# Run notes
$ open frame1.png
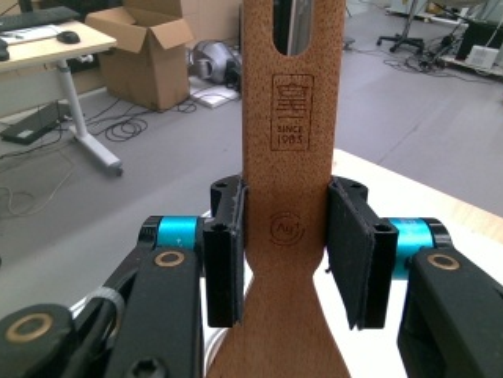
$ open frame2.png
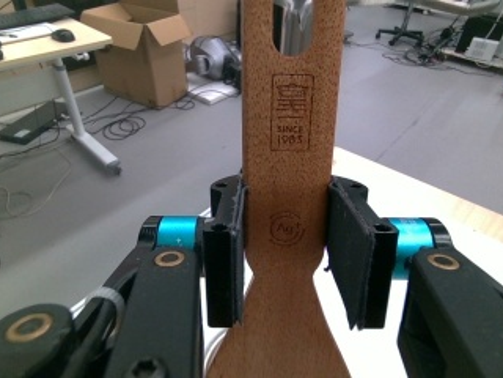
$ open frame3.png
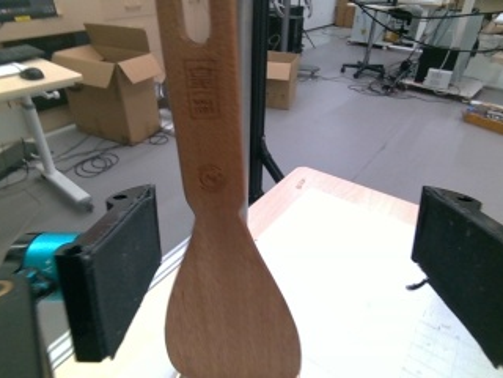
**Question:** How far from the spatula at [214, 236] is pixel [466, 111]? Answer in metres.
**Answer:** About 3.28 metres apart.

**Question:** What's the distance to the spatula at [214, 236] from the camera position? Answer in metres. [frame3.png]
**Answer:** About 0.13 metres.

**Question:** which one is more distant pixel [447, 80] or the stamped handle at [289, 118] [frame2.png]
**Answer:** I think pixel [447, 80].

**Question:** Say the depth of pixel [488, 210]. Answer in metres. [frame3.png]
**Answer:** 1.78 metres or so.

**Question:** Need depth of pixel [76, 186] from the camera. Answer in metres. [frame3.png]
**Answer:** Pixel [76, 186] sits about 1.72 metres away.

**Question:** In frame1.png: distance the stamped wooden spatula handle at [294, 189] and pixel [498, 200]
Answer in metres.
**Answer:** Close to 2.05 metres.

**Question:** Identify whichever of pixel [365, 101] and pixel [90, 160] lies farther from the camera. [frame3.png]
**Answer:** Pixel [365, 101] is farther.

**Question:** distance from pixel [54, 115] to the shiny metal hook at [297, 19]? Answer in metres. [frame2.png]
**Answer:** They're about 2.37 metres apart.

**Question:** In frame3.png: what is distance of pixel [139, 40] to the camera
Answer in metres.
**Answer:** About 2.17 metres.

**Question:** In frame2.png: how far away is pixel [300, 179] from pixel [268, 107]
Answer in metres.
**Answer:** I get 0.02 metres.

